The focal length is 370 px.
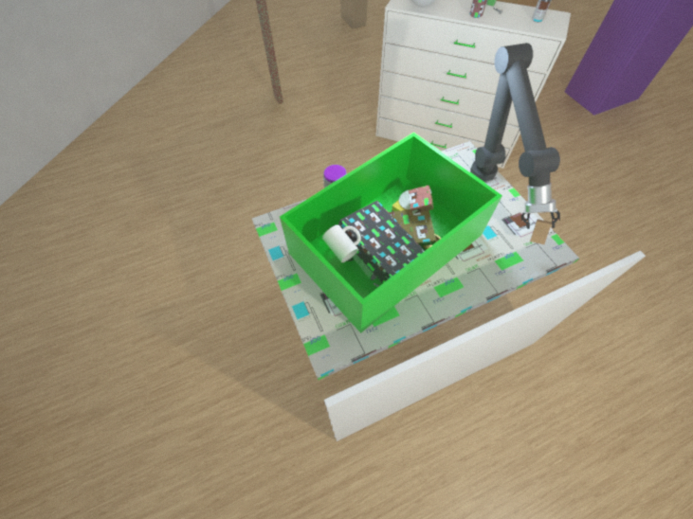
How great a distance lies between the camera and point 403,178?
1.535 meters

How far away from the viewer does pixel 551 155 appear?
1150 millimetres

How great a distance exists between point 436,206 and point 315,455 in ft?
3.739

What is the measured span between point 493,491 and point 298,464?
2.592 ft

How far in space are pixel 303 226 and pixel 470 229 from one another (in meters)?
0.559

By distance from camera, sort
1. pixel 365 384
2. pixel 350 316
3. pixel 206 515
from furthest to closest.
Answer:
pixel 206 515
pixel 350 316
pixel 365 384

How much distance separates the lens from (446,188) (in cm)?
138.9

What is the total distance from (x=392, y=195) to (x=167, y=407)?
53.63 inches

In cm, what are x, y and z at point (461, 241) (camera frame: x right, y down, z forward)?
(38.6, -5.9, 126.1)

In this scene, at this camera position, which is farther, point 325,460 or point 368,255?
point 325,460

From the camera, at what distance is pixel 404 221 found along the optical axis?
135.6cm

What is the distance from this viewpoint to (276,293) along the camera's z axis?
195.1cm

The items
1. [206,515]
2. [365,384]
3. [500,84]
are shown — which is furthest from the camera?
[206,515]

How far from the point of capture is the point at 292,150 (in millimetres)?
2515

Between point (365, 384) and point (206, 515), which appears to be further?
point (206, 515)

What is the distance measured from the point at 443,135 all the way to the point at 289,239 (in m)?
1.560

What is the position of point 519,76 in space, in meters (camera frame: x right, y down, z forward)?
(0.550, -0.582, 1.193)

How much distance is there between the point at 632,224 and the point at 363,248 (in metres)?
1.867

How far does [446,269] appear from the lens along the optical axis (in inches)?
52.01

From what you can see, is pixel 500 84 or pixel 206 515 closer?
pixel 500 84

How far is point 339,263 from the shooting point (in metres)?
1.333

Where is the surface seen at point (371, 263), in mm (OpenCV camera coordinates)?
(80, 14, 1202)

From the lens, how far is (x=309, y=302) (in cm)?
125.7
